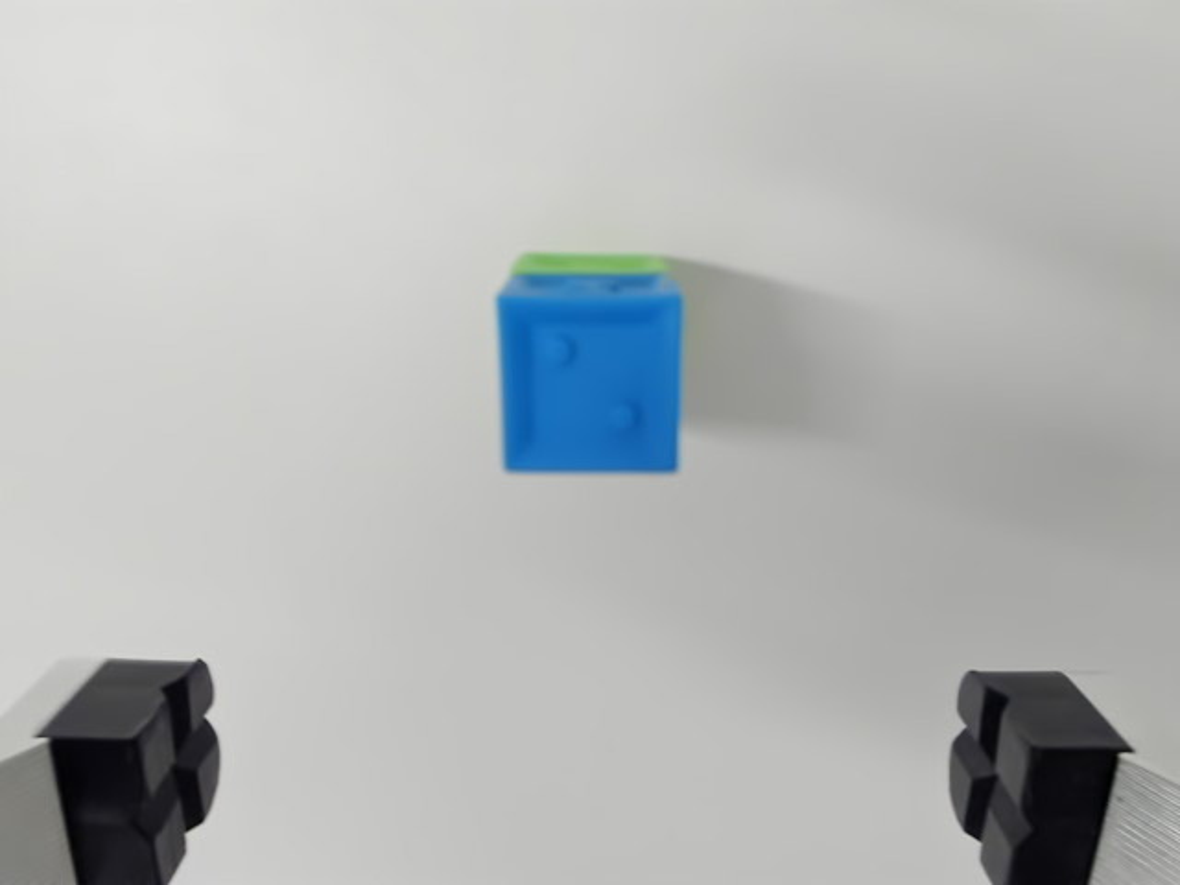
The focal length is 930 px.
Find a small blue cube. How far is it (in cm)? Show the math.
Location: (587, 321)
Opposite edges: (502, 363), (679, 363)
Size in pixels = 679 - 502 = 177 px
Real size: about 5.1 cm
Depth = focal length * real size / size in pixels = 930 * 5.1 / 177 = 26.8 cm
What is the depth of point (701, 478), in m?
0.384
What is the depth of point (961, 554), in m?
0.392
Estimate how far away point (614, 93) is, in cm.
34.2
